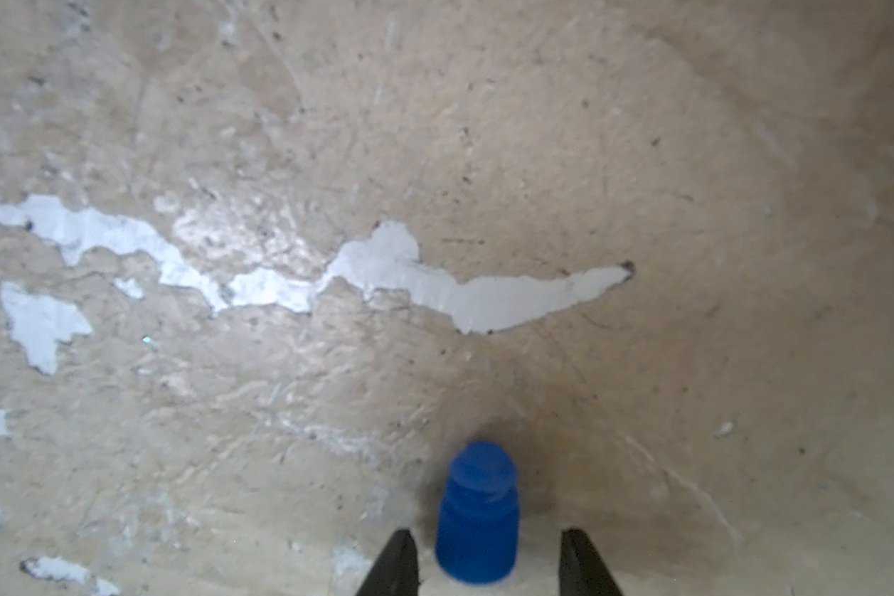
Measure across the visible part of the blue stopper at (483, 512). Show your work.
Actual size ≈ 1.5 cm
Edge pixels: (440, 509), (519, 516)
Size in the image = √((519 − 440)² + (516 − 509)²) = 79 px
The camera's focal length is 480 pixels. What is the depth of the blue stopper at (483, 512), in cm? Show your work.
Distance = focal length × actual size / size in the image = 480 × 1.5 / 79 = 9.1 cm
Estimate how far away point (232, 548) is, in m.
0.10
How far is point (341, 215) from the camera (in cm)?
8.3
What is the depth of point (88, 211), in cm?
8.3
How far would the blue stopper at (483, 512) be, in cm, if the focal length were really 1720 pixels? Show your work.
Distance = focal length × actual size / size in the image = 1720 × 1.5 / 79 = 32.7 cm
